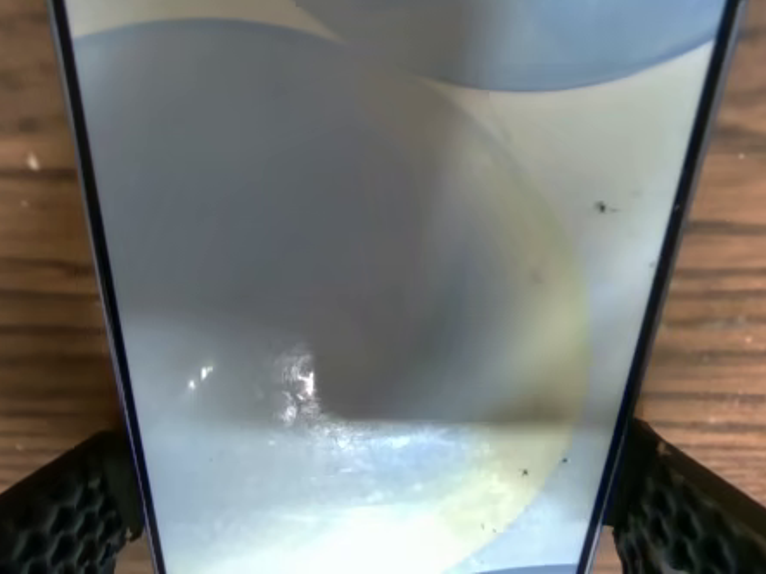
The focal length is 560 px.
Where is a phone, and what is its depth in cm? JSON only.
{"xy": [391, 130], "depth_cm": 6.8}
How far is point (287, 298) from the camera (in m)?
0.077
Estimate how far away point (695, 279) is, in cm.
8.1
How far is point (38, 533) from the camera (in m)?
0.073
